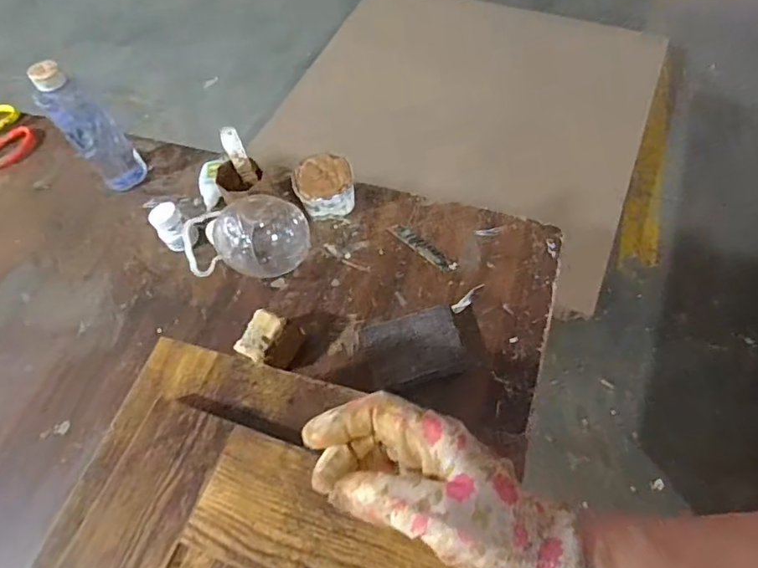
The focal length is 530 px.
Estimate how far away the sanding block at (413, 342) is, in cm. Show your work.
Edge pixels: (364, 359), (460, 332)
True span ≈ 10.7 cm
Span in pixels = √((460 - 364)² + (359 - 332)²) = 100 px
Depth = focal length × true span / span in pixels = 530 × 10.7 / 100 = 56.7 cm
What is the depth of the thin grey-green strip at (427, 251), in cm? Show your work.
Edge pixels: (393, 226), (454, 271)
True span ≈ 9.3 cm
Span in pixels = √((454 - 393)² + (271 - 226)²) = 76 px
Depth = focal length × true span / span in pixels = 530 × 9.3 / 76 = 64.9 cm
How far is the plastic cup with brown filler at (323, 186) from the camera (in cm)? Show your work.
Edge pixels: (323, 153), (323, 219)
True span ≈ 8.3 cm
Span in pixels = 219 - 153 = 66 px
Depth = focal length × true span / span in pixels = 530 × 8.3 / 66 = 66.7 cm
